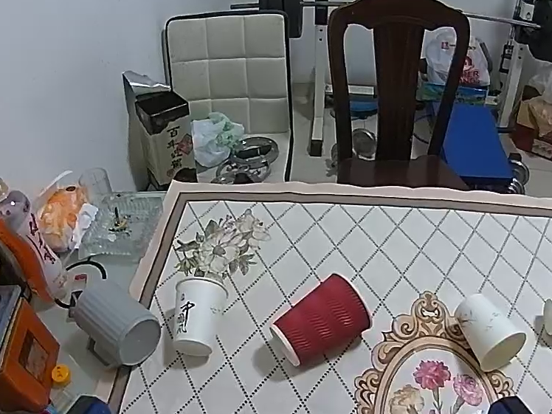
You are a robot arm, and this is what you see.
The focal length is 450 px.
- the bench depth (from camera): 1.741m
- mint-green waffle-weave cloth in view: NO
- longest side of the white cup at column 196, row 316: 0.106m
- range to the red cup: 0.550m
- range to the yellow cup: No yellow cup in this image
